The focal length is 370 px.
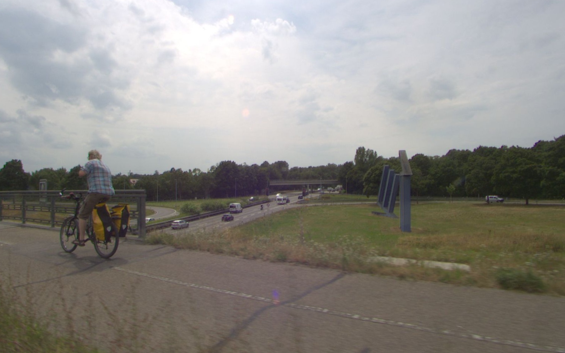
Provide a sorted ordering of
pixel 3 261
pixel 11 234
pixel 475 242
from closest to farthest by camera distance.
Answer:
pixel 3 261 → pixel 11 234 → pixel 475 242

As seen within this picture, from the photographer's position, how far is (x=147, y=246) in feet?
24.4

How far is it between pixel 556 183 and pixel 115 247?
321 ft

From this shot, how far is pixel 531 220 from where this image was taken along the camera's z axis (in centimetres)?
6732

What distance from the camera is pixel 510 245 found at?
36.1 meters

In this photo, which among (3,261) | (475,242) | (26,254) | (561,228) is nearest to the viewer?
(3,261)

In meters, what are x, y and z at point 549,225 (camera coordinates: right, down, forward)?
(39.91, 7.09, 58.74)

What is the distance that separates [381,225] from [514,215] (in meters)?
27.0

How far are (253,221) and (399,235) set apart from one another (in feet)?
100

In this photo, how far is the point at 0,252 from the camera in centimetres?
715

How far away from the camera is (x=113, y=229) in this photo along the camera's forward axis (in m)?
5.98

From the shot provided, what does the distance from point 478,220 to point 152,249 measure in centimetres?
8046

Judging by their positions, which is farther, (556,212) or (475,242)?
(556,212)

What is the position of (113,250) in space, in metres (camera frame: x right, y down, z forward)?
(-3.22, 1.35, 6.82)

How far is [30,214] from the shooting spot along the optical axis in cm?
1154

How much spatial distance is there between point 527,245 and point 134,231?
3908 centimetres

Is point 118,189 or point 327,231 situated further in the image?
point 327,231

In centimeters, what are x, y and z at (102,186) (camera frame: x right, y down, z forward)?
(-318, 16, 631)

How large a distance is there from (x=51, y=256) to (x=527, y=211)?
311 ft

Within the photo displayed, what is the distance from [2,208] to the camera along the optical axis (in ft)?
42.7

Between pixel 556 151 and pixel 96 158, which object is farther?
pixel 556 151

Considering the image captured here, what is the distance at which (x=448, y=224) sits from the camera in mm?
75519

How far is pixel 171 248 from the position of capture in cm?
725
